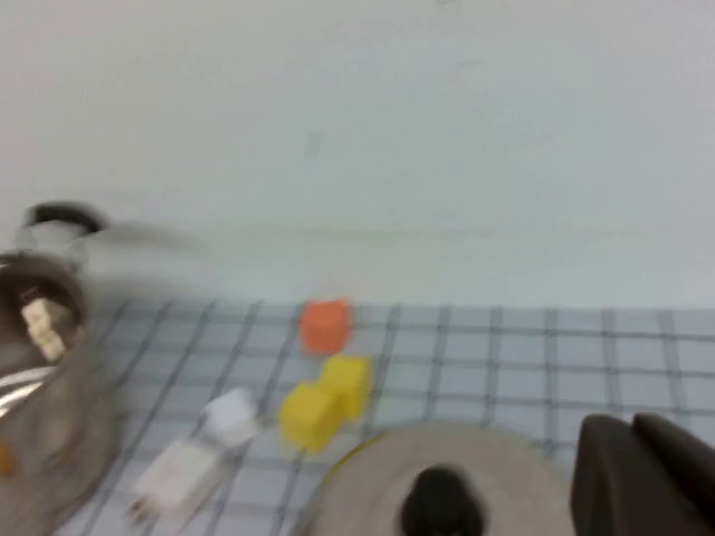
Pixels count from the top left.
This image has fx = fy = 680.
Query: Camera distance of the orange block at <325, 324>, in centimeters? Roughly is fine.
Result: 62 cm.
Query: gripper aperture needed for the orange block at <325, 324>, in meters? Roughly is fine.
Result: 0.05 m.
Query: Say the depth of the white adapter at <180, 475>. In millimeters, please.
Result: 516 mm.
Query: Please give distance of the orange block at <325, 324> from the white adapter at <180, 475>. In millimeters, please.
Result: 183 mm.
